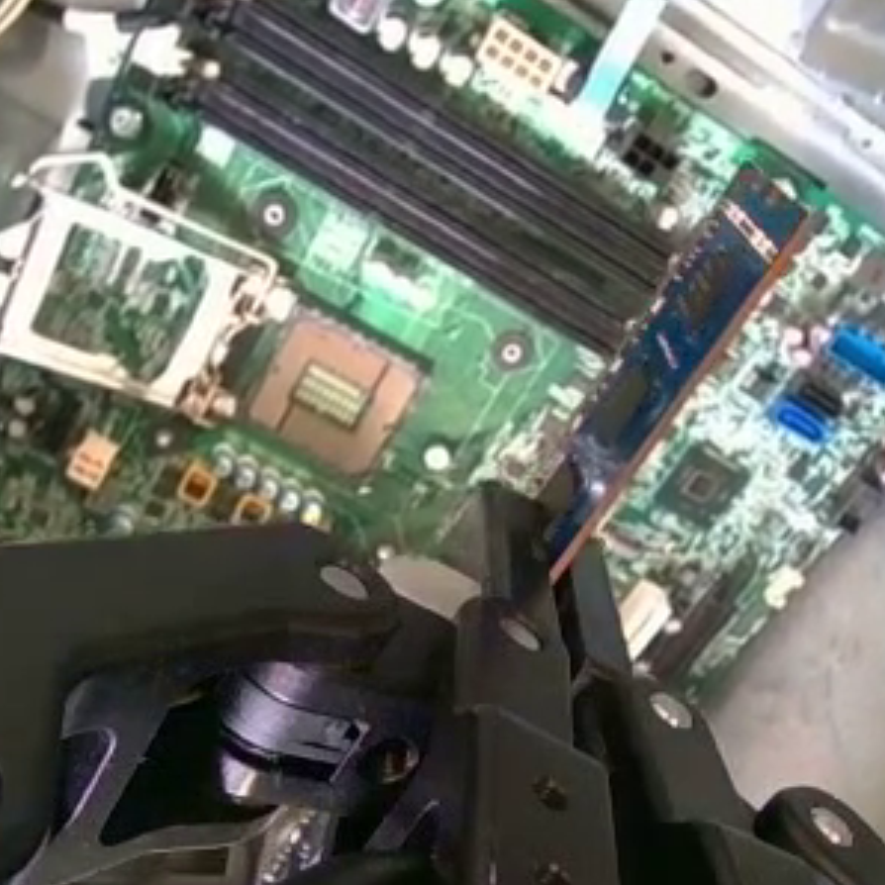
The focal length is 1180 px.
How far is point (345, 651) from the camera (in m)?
0.113
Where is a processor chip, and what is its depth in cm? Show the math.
Pixel: (337, 393)
Endpoints: (270, 363), (397, 427)
Span in the image = √((397 − 270)² + (427 − 363)²) = 142 px
Real span ≈ 4.1 cm
Depth = focal length × real span ÷ span in the image = 1180 × 4.1 ÷ 142 = 34.1 cm
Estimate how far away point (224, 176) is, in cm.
31.1
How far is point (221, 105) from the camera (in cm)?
29.7
